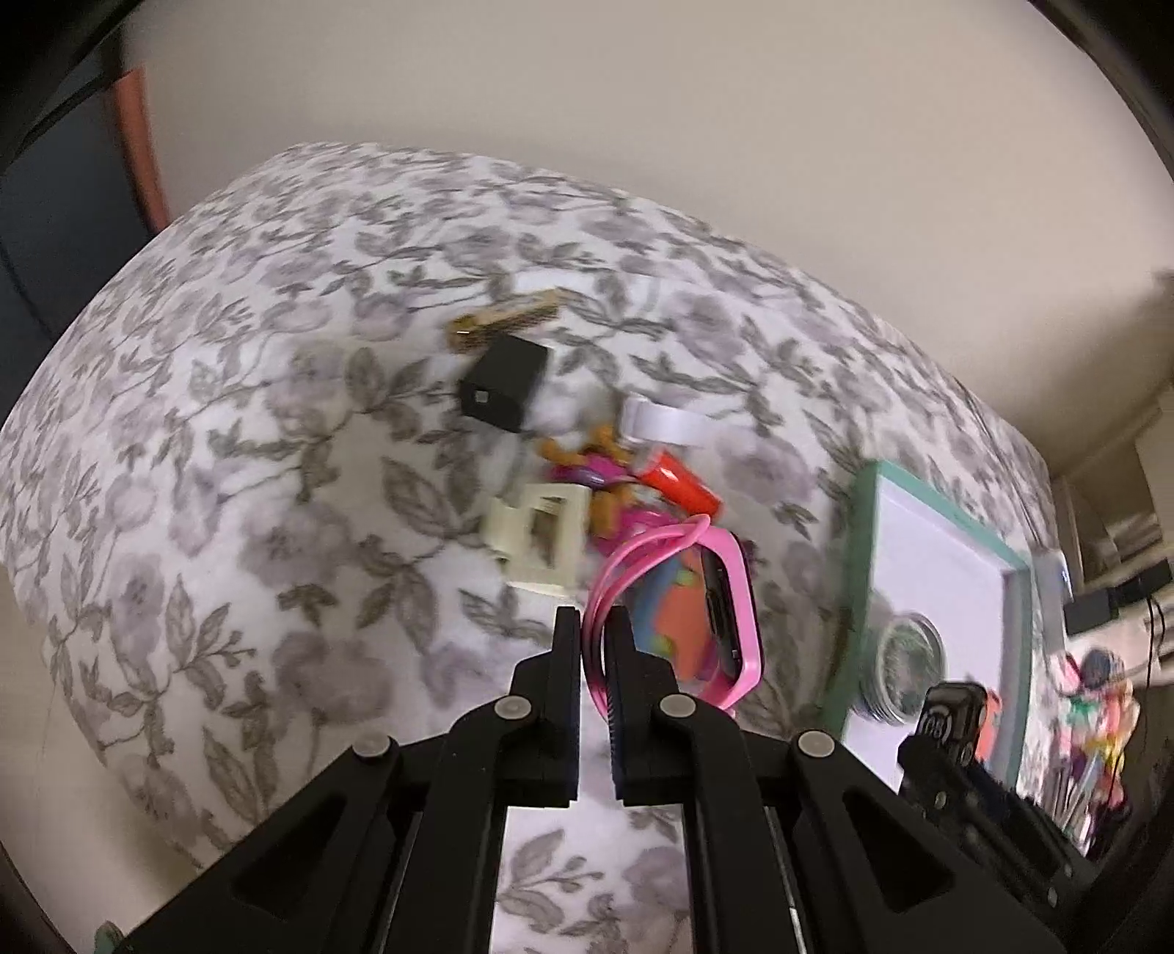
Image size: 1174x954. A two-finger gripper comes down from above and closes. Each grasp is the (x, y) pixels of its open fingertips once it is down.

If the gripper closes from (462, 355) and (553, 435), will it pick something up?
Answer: Yes

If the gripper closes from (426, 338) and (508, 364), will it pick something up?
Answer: No

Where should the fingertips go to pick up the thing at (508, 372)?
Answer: [[475, 346], [550, 435]]

